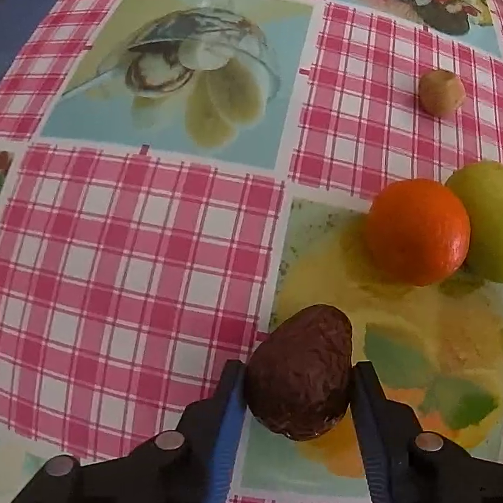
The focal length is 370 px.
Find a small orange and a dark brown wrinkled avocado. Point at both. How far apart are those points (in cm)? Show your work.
Small orange: at (417, 226), depth ~ 11.9 cm
Dark brown wrinkled avocado: at (296, 380), depth ~ 10.4 cm
Offset in the image plane ~ 6.1 cm
Depth offset = 11.9 - 10.4 = 1.5 cm
Straight-line distance = sqrt(offset in the image plane**2 + depth offset**2) = sqrt(6.1**2 + 1.5**2) = 6.3 cm
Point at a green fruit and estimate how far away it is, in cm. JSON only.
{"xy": [499, 205], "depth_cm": 12.4}
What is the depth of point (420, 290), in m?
0.148
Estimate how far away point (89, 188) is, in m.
0.136
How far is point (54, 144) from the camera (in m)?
0.137
